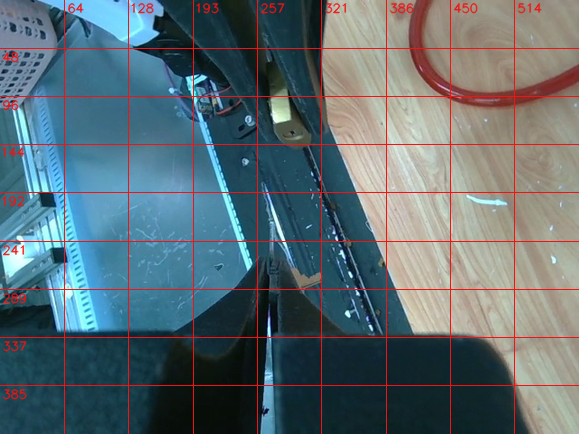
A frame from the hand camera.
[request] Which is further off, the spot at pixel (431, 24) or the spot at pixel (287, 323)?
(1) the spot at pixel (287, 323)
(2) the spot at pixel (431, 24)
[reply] 2
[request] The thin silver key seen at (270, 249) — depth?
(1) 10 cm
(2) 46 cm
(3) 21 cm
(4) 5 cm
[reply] 2
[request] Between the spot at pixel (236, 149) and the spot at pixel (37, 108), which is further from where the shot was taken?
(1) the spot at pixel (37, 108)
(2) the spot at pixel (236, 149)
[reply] 1
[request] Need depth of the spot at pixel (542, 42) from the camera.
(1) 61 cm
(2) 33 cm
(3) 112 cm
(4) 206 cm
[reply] 2
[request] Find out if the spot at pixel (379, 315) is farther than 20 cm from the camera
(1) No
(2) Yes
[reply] 2
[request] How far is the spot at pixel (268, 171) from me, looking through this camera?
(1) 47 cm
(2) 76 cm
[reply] 1
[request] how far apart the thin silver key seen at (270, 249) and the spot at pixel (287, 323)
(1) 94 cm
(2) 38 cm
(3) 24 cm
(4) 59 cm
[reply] 2
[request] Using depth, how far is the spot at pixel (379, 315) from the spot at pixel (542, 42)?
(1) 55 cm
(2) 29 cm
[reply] 2
